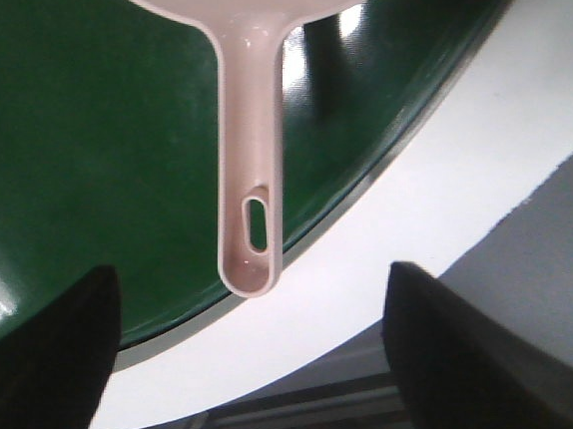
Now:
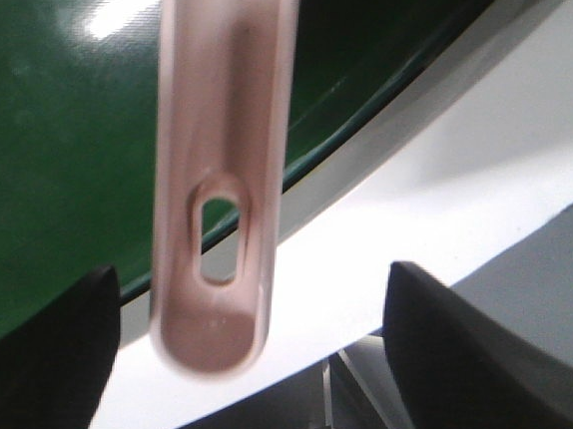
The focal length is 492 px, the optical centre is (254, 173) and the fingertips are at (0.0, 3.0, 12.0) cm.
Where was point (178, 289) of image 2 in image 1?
[236, 250]
